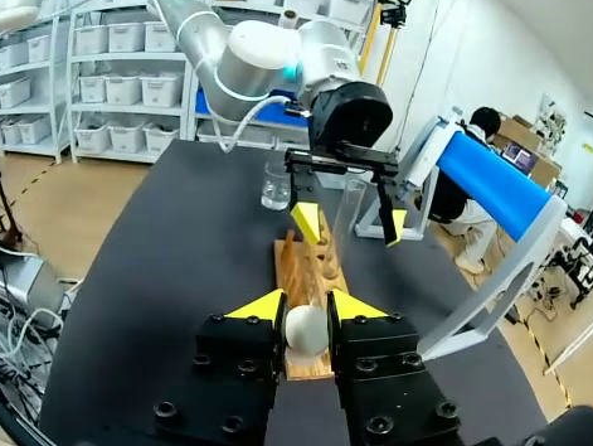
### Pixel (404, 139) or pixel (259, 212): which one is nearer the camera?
pixel (259, 212)

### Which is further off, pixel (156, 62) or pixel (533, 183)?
pixel (156, 62)

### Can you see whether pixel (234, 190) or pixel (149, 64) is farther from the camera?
pixel (149, 64)

